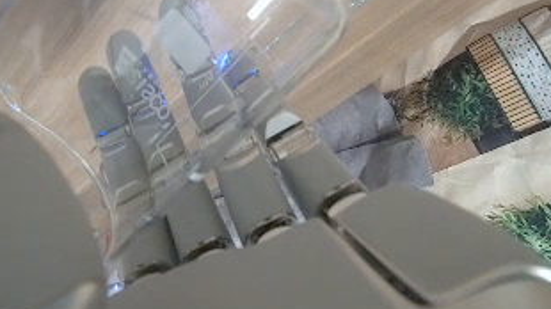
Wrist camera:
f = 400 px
How much distance lies between pixel x=391, y=47 and pixel x=327, y=59, point to point? (Unit: inches) Digits only.
4.5
what depth is pixel x=327, y=59 at
(Unit: inches) Digits only.
17.9
For this image, determine the depth of pixel x=336, y=110. (Unit: inches) Digits only.
25.6
What is the distance between the camera and pixel x=452, y=18? (Unit: inches) Digits only.
21.5
what depth is pixel x=363, y=153 at
(Unit: inches) Digits only.
25.5
